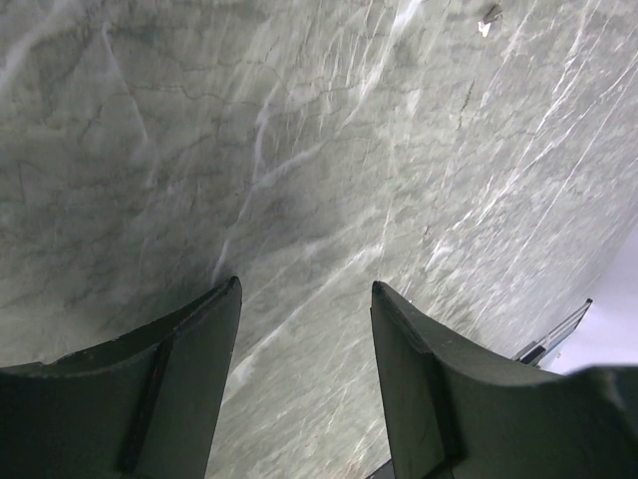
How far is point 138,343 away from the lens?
0.084 m

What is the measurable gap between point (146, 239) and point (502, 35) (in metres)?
0.174

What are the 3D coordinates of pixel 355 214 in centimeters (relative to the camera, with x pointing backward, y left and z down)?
(-17.4, -1.7, -1.2)

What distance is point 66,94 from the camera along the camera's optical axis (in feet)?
0.291

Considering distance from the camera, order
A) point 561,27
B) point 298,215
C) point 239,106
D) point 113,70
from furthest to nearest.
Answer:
1. point 561,27
2. point 298,215
3. point 239,106
4. point 113,70

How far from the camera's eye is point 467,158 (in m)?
0.208

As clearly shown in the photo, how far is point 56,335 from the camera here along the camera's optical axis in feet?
0.383

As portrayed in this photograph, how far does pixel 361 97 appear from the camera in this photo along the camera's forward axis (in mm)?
142

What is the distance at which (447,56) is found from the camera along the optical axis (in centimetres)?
15.9

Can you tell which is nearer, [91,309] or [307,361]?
[91,309]

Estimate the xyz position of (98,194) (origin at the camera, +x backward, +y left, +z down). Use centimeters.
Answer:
(-10.4, 5.9, -1.3)

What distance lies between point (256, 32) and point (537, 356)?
0.706 metres

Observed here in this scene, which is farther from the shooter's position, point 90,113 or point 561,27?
point 561,27

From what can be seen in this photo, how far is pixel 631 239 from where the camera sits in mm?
652

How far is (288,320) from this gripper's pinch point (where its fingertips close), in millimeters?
40

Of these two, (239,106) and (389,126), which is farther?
(389,126)

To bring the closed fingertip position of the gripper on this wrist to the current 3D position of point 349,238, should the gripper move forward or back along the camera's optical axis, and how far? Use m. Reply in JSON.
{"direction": "forward", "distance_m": 0.031}

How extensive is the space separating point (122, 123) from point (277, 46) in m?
0.049

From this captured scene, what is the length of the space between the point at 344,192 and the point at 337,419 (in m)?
0.190

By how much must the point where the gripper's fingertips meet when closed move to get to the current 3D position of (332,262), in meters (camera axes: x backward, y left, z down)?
(-0.032, -0.013, -0.008)

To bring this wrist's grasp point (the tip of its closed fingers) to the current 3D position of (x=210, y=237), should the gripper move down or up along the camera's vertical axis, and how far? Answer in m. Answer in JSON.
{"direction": "up", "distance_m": 0.019}

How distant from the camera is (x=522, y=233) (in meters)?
0.319

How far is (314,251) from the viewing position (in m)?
0.170

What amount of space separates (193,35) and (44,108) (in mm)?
39

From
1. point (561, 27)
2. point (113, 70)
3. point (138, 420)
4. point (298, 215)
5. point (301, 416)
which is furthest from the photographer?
point (301, 416)

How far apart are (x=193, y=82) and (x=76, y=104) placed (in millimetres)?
29

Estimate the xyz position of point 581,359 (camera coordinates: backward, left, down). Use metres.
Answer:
(-0.786, -0.538, 0.239)
